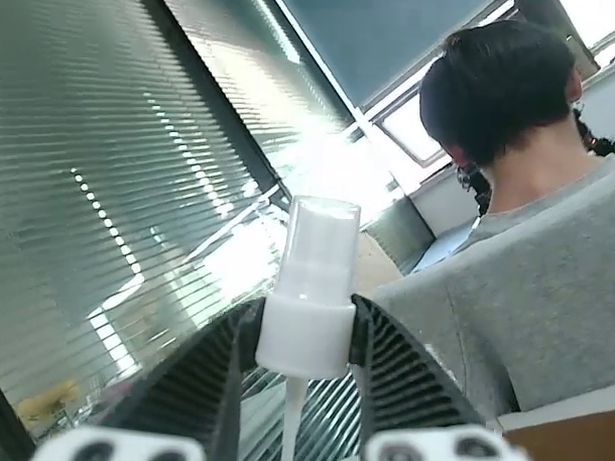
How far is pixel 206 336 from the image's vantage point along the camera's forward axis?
0.349ft

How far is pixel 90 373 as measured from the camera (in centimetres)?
77.1

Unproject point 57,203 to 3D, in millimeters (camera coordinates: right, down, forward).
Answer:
(-458, -50, 851)

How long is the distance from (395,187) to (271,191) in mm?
821

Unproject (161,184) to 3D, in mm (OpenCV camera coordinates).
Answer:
(-331, -105, 1045)

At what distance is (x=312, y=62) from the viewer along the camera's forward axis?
1882mm

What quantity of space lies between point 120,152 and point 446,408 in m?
1.035

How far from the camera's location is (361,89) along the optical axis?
1.945m

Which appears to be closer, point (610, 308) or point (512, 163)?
point (610, 308)

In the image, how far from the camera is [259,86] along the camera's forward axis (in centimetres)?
151.8

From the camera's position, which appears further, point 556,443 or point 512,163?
point 512,163

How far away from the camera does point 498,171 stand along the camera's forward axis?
0.565 m

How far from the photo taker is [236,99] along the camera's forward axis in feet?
4.576

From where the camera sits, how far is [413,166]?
2.088m

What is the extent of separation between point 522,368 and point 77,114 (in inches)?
37.12

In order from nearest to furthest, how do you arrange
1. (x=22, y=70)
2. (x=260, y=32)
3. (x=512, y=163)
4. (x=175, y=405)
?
(x=175, y=405), (x=512, y=163), (x=22, y=70), (x=260, y=32)

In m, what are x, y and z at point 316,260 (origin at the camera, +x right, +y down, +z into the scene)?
(0.002, 0.009, 0.128)

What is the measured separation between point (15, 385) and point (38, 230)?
261mm

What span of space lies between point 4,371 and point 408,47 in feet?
5.621

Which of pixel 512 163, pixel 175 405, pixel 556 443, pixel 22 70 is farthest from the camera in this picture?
pixel 22 70

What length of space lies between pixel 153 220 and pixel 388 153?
1299 mm

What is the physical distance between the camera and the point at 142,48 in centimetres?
119.4

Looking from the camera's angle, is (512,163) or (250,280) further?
(250,280)
